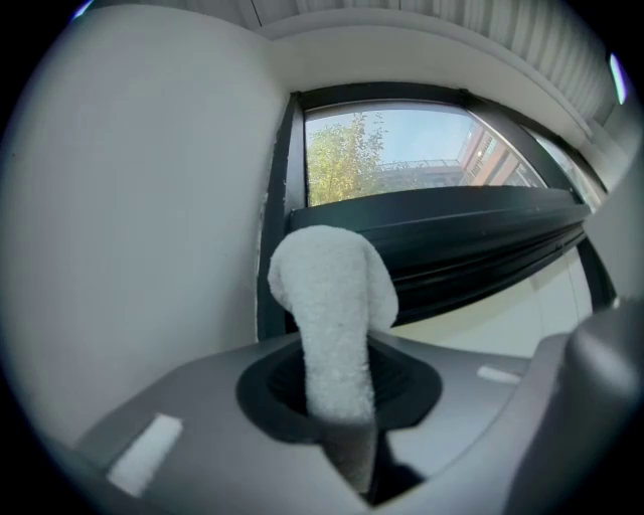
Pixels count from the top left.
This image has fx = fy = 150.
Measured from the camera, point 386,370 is 2.5 in away.
